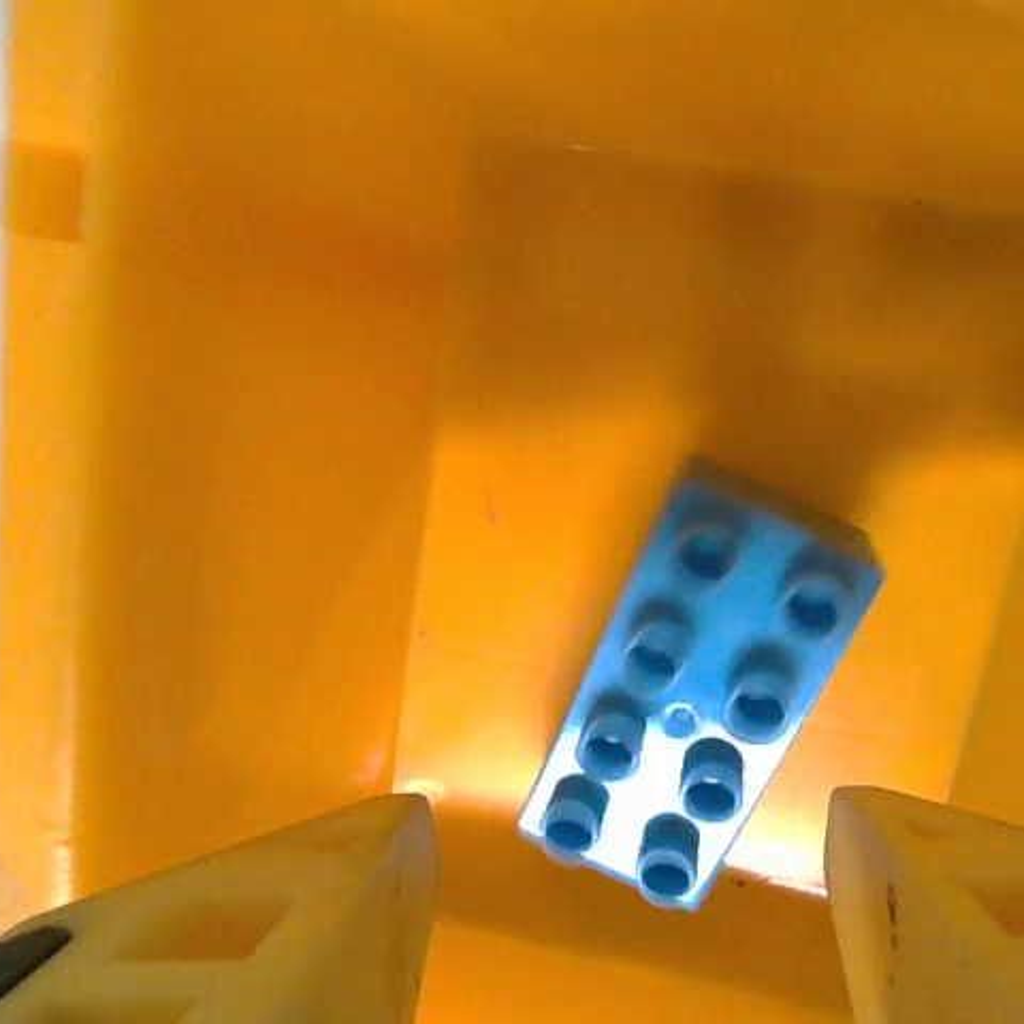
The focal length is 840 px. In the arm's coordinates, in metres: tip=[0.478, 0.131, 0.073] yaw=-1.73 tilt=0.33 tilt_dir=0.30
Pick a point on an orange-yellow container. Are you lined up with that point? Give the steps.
Orange-yellow container: pixel (393, 293)
Where the gripper would land: (659, 719)
Offset right in the picture ≈ -0.036 m
Offset up in the picture ≈ 0.063 m
Picture right, in the arm's axes = (cos(yaw), sin(yaw)) = (cos(-1.73), sin(-1.73)) = (-0.159, -0.987)
Picture up, in the arm's axes = (-sin(yaw), cos(yaw)) = (0.987, -0.159)
Move = offset right · picture right + offset up · picture up = -0.036 · (-0.159, -0.987) + 0.063 · (0.987, -0.159) = (0.068, 0.026) m
New position = tip + move = (0.478, 0.131) + (0.068, 0.026) = (0.546, 0.157) m
Length of the move = √(0.068² + 0.026²) = 0.073 m
Lined up (within 0.02 m)? 0.073 ≥ 0.02, so no
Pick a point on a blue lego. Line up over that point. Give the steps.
Blue lego: pixel (749, 592)
Where the gripper would land: (659, 719)
Offset right in the picture ≈ 0.013 m
Offset up in the picture ≈ 0.019 m
Picture right, in the arm's axes = (cos(yaw), sin(yaw)) = (cos(-1.73), sin(-1.73)) = (-0.159, -0.987)
Picture up, in the arm's axes = (-sin(yaw), cos(yaw)) = (0.987, -0.159)
Move = offset right · picture right + offset up · picture up = 0.013 · (-0.159, -0.987) + 0.019 · (0.987, -0.159) = (0.017, -0.016) m
New position = tip + move = (0.478, 0.131) + (0.017, -0.016) = (0.495, 0.115) m
Length of the move = √(0.017² + (-0.016)²) = 0.023 m
Lined up to begin with (within 0.02 m)? 0.023 ≥ 0.02, so no
